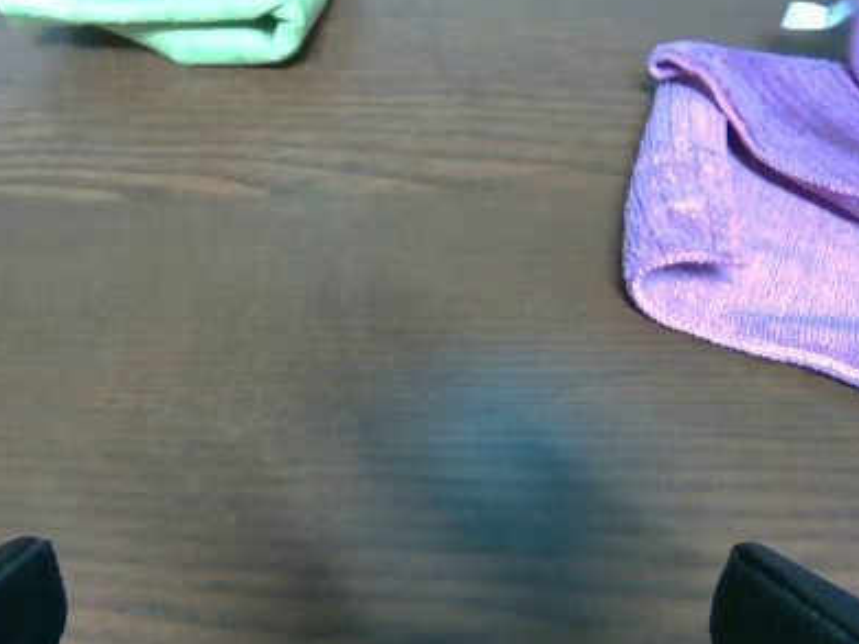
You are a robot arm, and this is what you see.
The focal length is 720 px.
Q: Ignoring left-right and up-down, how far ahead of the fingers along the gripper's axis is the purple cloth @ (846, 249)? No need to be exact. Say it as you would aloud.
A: Eight inches
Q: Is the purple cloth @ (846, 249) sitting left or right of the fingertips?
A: Right
